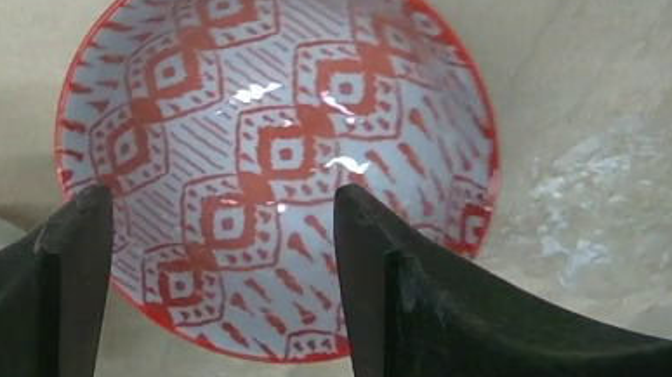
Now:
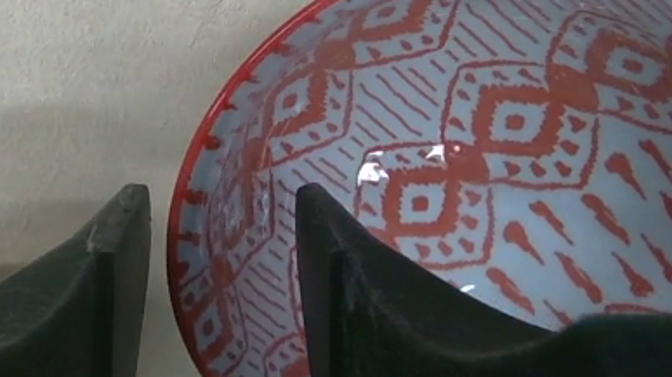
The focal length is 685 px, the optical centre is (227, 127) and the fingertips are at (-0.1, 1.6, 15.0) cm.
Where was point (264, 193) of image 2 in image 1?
[158, 141]
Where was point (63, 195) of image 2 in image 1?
[39, 150]
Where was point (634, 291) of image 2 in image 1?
[425, 212]
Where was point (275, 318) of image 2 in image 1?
[163, 231]
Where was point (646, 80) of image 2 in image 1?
[408, 48]
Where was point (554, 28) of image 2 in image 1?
[346, 14]
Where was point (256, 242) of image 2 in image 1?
[151, 175]
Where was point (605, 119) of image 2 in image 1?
[401, 82]
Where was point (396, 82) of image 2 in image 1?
[253, 59]
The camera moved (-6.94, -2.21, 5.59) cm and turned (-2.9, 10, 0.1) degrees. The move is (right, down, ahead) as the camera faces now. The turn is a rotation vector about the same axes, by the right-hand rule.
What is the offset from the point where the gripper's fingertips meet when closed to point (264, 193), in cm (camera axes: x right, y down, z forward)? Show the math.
Same point in image 1: (158, 141)
Lens distortion: small
With the camera's turn undone = (158, 141) rotated by (2.9, -10, -0.1) degrees = (34, 106)
Shift in x = 34 - 264 = -230 px
Pixels from centre = 34 - 227 = -193 px
Depth = (focal length · move right - pixels from centre · move ahead) / shift = (685 · (-6.94) - (-193) · 5.59) / (-230) = (-4753.9 - (-1078.87)) / (-230) = -3675.03 / (-230) = 16.0 cm
Right of the camera = (x - centre x) · depth / focal length = (264 - 227) · 16.0 / 685 = 0.9 cm
Down from the camera = (y - centre y) · depth / focal length = (193 - 127) · 16.0 / 685 = 1.5 cm
From the fingertips = (right, down, depth) - fingertips = (0.9, 1.5, 16.0) - (-0.1, 1.6, 15.0) = (1.0, -0.1, 1.0) cm
Between the fingers? maybe
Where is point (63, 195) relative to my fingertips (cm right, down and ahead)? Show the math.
Same point in image 1: (39, 150)
Lens distortion: small
With the camera's turn undone = (39, 150) rotated by (2.9, -10, -0.1) degrees = (-97, 116)
Shift in x = -97 - 63 = -160 px
Pixels from centre = -97 - 227 = -324 px
Depth = (focal length · move right - pixels from centre · move ahead) / shift = (685 · (-6.94) - (-324) · 5.59) / (-160) = (-4753.9 - (-1811.16)) / (-160) = -2942.74 / (-160) = 18.4 cm
Right of the camera = (x - centre x) · depth / focal length = (63 - 227) · 18.4 / 685 = -4.4 cm
Down from the camera = (y - centre y) · depth / focal length = (195 - 127) · 18.4 / 685 = 1.8 cm
From the fingertips = (right, down, depth) - fingertips = (-4.4, 1.8, 18.4) - (-0.1, 1.6, 15.0) = (-4.3, 0.2, 3.4) cm
Between the fingers? no
